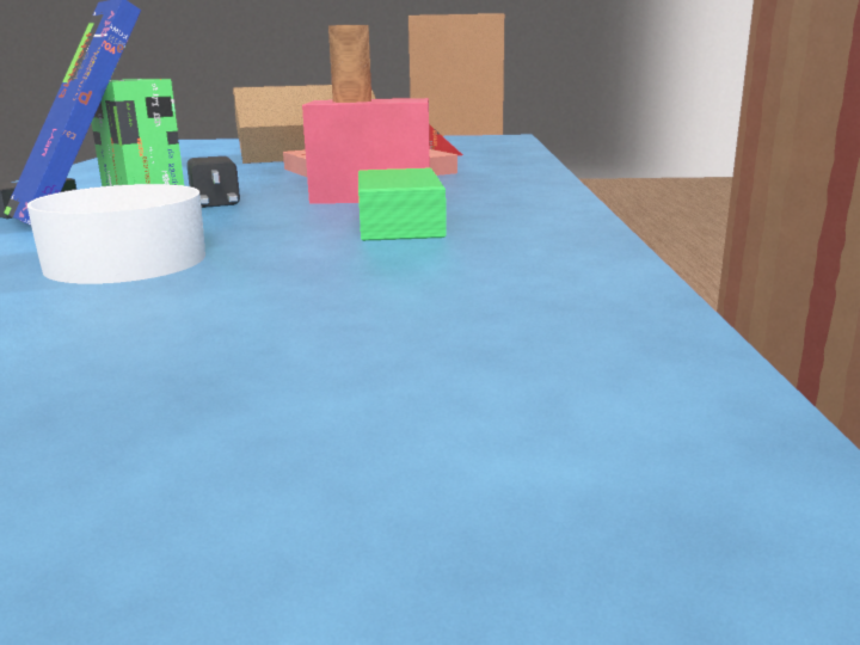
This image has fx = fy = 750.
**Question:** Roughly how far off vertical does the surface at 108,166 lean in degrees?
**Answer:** 0

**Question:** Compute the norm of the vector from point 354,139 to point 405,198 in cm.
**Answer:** 14.2

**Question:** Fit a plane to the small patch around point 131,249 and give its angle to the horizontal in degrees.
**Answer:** 88

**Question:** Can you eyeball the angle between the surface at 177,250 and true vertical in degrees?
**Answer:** 2

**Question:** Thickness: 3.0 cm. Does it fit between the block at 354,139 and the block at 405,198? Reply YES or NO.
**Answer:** YES

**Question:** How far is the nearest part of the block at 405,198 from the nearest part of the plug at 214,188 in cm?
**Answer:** 10.4

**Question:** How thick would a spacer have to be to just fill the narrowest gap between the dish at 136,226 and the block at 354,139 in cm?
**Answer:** 14.9

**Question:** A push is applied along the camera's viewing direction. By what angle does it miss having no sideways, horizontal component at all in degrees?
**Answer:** 70

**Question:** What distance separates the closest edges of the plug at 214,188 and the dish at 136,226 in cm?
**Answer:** 10.5

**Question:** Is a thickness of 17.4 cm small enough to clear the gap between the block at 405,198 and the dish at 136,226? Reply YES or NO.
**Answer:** NO

